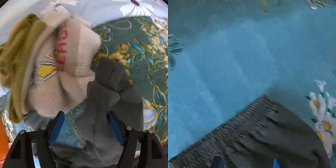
> Distance from the teal floral blanket at <221, 53> to the elastic waistband at <221, 127>? Tell me briefly.
I'd say 14.2 centimeters.
> Would you say the elastic waistband at <221, 127> or the point at <246, 28> is farther from the camera? Tell me briefly.
Farther: the point at <246, 28>
> Compare the depth of the point at <249, 31> and the point at <202, 92>. Which is farther? Tell me briefly.
My answer is the point at <249, 31>.
